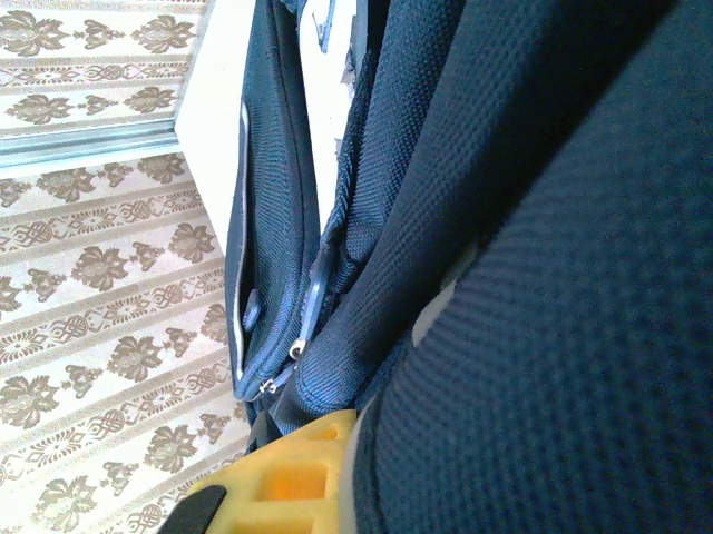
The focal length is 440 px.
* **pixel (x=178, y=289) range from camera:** 0.680m
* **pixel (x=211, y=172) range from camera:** 0.588m
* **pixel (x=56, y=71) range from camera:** 0.495m
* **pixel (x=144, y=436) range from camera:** 0.609m
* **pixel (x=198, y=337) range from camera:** 0.679m
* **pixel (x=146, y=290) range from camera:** 0.655m
